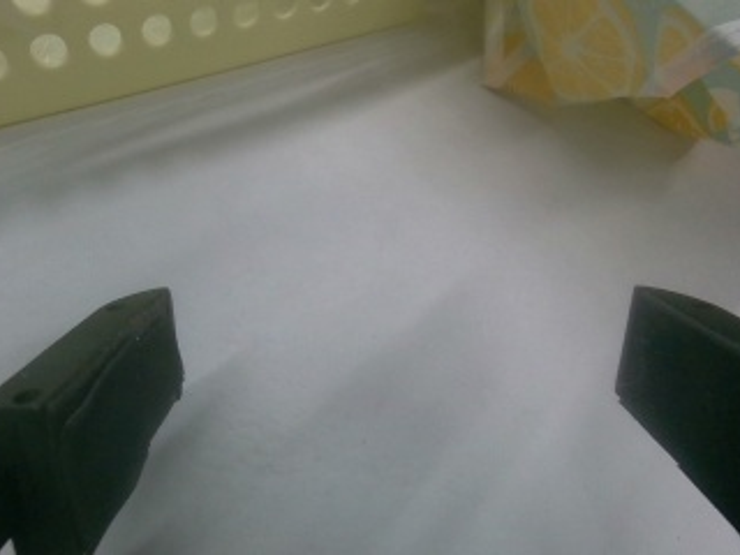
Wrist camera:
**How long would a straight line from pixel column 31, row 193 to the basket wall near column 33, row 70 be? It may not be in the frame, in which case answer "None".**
about 1.3 inches

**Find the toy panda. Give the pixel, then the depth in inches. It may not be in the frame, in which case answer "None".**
None

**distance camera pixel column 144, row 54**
about 5.9 inches

